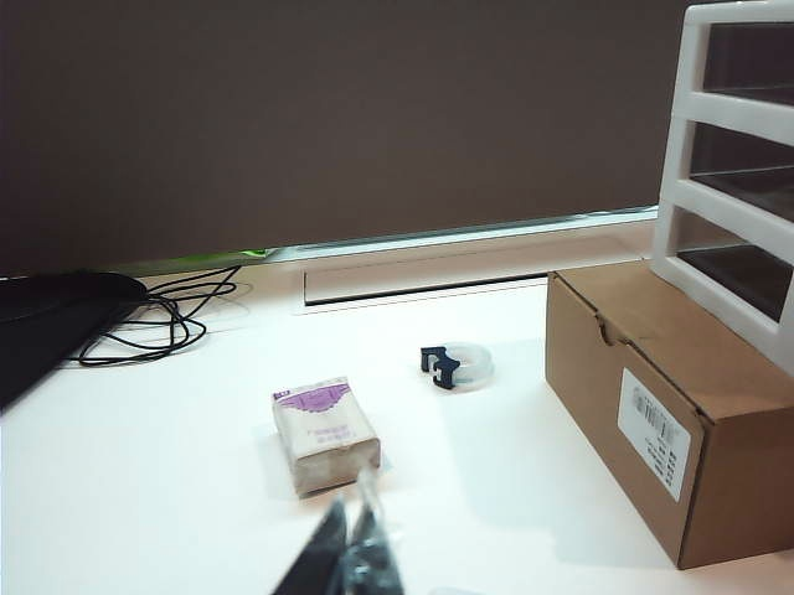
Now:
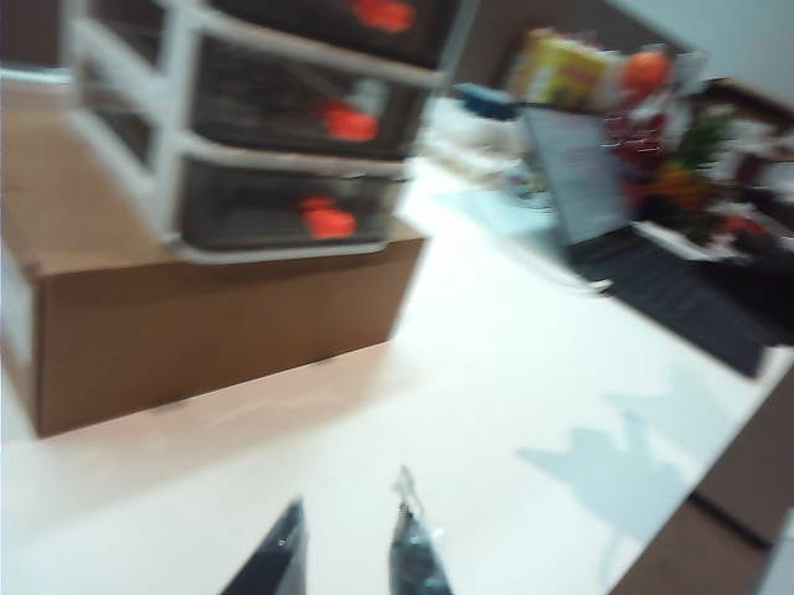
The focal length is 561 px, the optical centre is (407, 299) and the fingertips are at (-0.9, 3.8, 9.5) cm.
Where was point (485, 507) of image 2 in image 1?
out of view
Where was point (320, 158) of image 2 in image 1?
out of view
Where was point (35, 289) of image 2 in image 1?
[700, 430]
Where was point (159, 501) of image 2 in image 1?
out of view
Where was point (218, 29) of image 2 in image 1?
out of view
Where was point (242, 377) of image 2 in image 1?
out of view
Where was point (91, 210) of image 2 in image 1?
[717, 350]
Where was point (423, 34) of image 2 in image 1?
out of view
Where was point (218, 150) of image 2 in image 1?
out of view
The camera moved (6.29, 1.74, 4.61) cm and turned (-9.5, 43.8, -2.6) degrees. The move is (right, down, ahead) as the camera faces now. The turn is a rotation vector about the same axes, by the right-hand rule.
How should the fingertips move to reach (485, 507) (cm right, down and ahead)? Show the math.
In image 1: out of view, so can't triangulate
Estimated depth: about 32.2 cm
Right of the camera = (x - centre x) * depth / focal length = (485 - 407) * 32.2 / 561 = 4.5 cm
Down from the camera = (y - centre y) * depth / focal length = (507 - 299) * 32.2 / 561 = 11.9 cm
From the fingertips = (right, down, depth) - fingertips = (4.5, 11.9, 32.2) - (-0.9, 3.8, 9.5) = (5.4, 8.1, 22.7) cm
Between the fingers? no
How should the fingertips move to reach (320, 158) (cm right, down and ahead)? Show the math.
In image 1: out of view, so can't triangulate
Estimated depth: about 28.5 cm
Right of the camera = (x - centre x) * depth / focal length = (320 - 407) * 28.5 / 561 = -4.4 cm
Down from the camera = (y - centre y) * depth / focal length = (158 - 299) * 28.5 / 561 = -7.2 cm
From the fingertips = (right, down, depth) - fingertips = (-4.4, -7.2, 28.5) - (-0.9, 3.8, 9.5) = (-3.5, -11.0, 19.0) cm
Between the fingers? no
